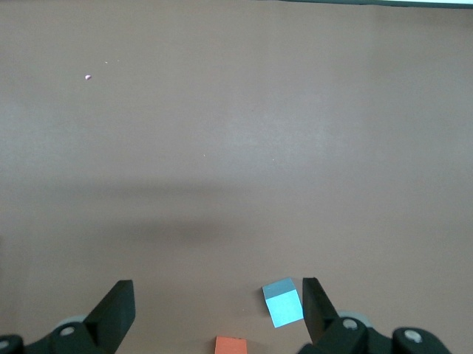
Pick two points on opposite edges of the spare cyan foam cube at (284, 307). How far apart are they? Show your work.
Physical size ≈ 7.7 cm
Endpoints: (276, 282), (290, 322)
Size in the image = √((290 − 276)² + (322 − 282)²) = 42 px
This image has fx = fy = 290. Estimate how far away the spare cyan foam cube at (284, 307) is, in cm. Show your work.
Distance = focal length × physical size ÷ size in the image = 290 × 7.7 ÷ 42 = 53.2 cm
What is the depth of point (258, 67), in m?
0.556
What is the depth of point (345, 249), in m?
0.584
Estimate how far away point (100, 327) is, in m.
0.113
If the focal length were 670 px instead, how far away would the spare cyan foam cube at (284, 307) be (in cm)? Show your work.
Distance = focal length × physical size ÷ size in the image = 670 × 7.7 ÷ 42 = 122.8 cm
